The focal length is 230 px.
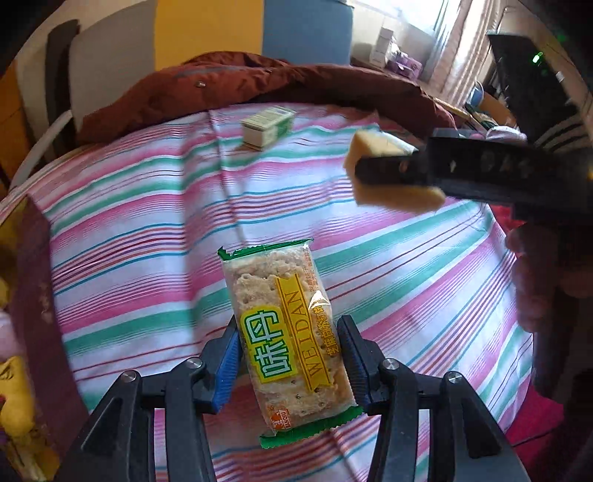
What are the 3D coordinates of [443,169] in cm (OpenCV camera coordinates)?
(5.8, -3.4, 6.8)

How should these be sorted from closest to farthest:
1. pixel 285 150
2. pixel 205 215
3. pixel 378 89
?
pixel 205 215, pixel 285 150, pixel 378 89

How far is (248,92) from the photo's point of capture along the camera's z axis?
276 mm

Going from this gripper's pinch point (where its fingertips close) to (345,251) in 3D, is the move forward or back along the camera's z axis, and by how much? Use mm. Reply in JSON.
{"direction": "forward", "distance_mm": 49}

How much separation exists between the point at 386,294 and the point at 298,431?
0.388 ft

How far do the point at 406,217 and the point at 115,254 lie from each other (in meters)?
0.280

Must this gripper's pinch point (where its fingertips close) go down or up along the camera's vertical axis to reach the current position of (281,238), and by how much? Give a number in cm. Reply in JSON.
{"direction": "up", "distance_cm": 5.0}

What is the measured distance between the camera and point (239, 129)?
0.251 metres

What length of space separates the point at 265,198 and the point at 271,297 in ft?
0.370

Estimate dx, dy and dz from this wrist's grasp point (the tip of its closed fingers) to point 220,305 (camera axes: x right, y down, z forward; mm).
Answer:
(-46, -4, 11)

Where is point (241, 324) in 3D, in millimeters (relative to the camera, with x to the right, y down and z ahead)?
(-24, 31, 103)

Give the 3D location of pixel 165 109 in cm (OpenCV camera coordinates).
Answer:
(-17.2, -20.4, 22.7)

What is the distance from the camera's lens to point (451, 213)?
0.803ft

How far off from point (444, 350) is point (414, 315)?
0.042 meters

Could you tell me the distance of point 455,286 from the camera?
181mm

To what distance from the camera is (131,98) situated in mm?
184

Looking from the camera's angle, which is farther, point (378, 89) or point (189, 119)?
point (378, 89)

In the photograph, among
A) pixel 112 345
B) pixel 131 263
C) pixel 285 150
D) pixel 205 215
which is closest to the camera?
pixel 112 345

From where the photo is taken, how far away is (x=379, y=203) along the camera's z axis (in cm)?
14.4

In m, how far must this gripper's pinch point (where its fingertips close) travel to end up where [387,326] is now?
0.074

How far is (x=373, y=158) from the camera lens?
4.64 inches

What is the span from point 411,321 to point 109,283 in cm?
23.6

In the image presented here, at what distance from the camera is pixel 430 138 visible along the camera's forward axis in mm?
67

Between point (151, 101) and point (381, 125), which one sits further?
point (381, 125)

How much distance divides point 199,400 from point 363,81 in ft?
1.481

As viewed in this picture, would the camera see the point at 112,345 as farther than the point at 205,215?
No

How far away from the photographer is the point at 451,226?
0.229 meters
